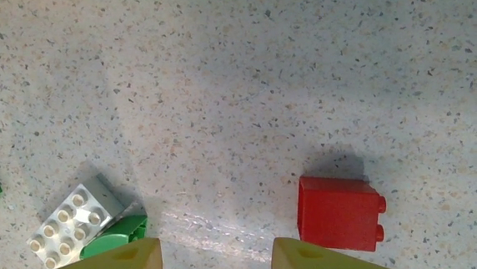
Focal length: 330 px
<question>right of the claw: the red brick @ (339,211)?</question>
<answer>Yep</answer>
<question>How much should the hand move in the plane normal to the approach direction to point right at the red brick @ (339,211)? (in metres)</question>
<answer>0.07 meters to the right / 0.04 meters down</answer>
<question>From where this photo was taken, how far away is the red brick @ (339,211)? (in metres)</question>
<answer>0.17 meters</answer>
